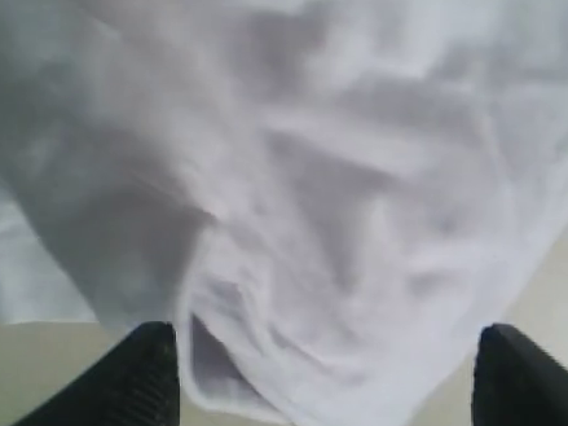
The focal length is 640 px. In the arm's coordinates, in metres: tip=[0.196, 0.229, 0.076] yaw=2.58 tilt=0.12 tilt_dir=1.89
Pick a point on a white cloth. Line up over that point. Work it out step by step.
White cloth: pixel (322, 223)
Where the gripper would land: (296, 187)
Offset right in the picture ≈ 0.008 m
Offset up in the picture ≈ -0.013 m
Picture right, in the arm's axes = (cos(yaw), sin(yaw)) = (cos(2.58), sin(2.58)) = (-0.846, 0.533)
Picture up, in the arm's axes = (-sin(yaw), cos(yaw)) = (-0.533, -0.846)
Move = offset right · picture right + offset up · picture up = 0.008 · (-0.846, 0.533) + (-0.013) · (-0.533, -0.846) = (0.000, 0.015) m
Target = tip + move = (0.196, 0.229) + (0.000, 0.015) = (0.196, 0.244) m
Length of the move = √(0.000² + 0.015²) = 0.015 m
Lined up before the move (within 0.02 m)? 0.015 < 0.02, so yes
